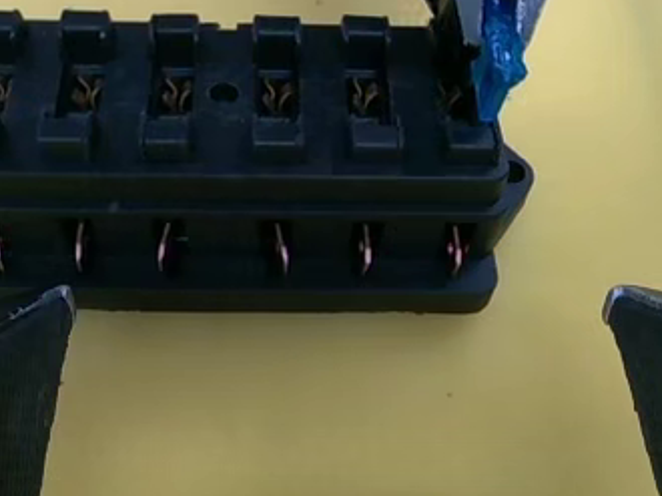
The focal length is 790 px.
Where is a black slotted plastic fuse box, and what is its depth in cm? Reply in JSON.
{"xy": [169, 163], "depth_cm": 12.5}
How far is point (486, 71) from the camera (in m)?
0.119
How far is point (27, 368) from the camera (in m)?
0.086
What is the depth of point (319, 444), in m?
0.129
